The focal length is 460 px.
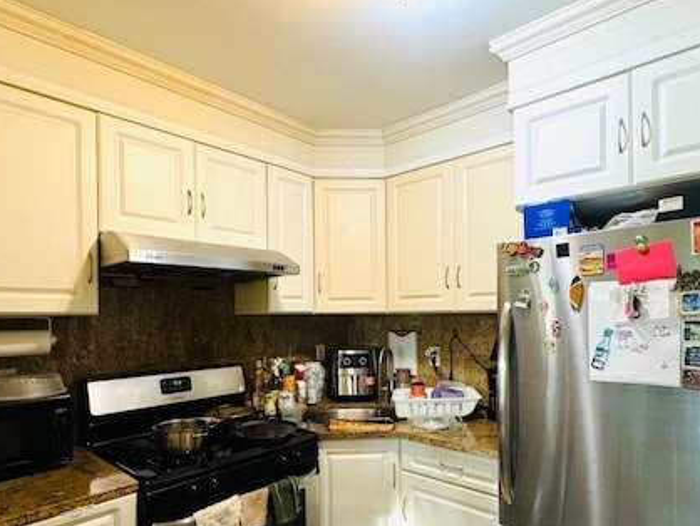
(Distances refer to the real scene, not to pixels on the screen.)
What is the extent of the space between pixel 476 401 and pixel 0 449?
186 centimetres

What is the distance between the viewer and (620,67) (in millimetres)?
1559

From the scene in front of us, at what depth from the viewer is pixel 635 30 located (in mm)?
1543

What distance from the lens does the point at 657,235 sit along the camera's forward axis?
48.9 inches

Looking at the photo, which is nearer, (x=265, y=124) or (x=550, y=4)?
(x=550, y=4)

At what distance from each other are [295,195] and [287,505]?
1514mm

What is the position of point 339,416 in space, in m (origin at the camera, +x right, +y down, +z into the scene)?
(-0.06, 0.85, 2.41)

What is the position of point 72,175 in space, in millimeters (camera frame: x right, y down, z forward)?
(-997, -303, 1707)

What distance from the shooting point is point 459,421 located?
2095mm

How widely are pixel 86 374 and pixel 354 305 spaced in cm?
131

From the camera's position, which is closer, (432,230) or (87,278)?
(87,278)

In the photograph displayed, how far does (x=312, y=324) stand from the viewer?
2.89 meters

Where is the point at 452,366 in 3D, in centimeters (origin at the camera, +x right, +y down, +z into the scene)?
(58, 59, 248)

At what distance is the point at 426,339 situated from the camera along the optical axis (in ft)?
8.62

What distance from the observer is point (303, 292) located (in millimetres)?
2444

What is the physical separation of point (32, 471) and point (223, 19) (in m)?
1.67

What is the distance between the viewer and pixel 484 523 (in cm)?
170

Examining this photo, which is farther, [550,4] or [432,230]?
[432,230]

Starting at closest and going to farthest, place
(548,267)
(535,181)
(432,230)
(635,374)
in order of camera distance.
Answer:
(635,374) < (548,267) < (535,181) < (432,230)

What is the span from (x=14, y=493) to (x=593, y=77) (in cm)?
229

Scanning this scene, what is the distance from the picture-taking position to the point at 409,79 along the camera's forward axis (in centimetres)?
207

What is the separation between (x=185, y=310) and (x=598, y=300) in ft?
6.14

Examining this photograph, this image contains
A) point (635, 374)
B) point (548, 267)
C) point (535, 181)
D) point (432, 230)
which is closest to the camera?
point (635, 374)
